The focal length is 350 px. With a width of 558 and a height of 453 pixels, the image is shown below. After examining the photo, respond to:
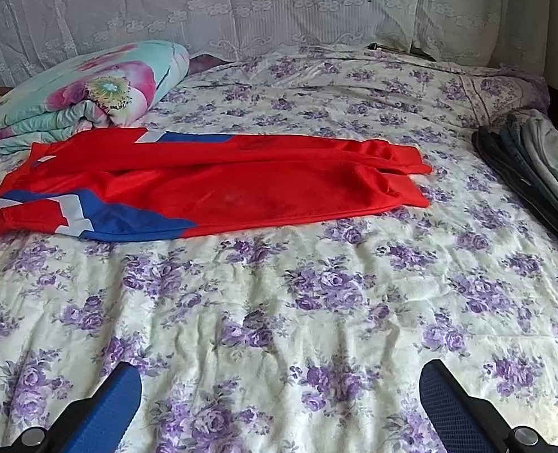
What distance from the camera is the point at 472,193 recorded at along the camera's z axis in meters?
0.457

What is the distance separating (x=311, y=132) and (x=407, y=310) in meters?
0.411

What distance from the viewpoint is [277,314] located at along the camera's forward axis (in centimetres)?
26.9

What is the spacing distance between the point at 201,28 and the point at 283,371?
87.7cm

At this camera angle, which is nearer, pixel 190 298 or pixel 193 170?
pixel 190 298

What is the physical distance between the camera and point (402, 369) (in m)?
0.225

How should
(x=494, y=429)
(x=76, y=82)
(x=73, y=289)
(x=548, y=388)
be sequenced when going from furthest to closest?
(x=76, y=82), (x=73, y=289), (x=548, y=388), (x=494, y=429)

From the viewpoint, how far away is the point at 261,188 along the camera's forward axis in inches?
16.71

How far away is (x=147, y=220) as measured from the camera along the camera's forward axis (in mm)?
369

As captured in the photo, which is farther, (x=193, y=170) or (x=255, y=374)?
(x=193, y=170)

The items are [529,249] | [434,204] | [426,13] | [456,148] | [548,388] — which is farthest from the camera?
[426,13]

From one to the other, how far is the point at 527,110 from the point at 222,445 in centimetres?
92.6

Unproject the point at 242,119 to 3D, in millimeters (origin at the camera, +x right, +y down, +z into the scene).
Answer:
(-71, -210, 650)

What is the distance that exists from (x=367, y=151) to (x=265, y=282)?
29.4cm

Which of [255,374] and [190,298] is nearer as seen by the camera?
[255,374]

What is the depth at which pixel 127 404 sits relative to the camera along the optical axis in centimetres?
9.2

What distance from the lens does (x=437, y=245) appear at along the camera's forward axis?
1.167 feet

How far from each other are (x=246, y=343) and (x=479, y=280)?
0.244m

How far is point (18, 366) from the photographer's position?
0.205 meters

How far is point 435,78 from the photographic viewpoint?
0.735 m

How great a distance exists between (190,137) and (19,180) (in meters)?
0.281

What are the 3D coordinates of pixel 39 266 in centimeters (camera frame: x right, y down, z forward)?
(-24.2, 3.2, 28.7)

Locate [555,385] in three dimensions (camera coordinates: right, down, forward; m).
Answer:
(0.240, 0.128, 0.203)
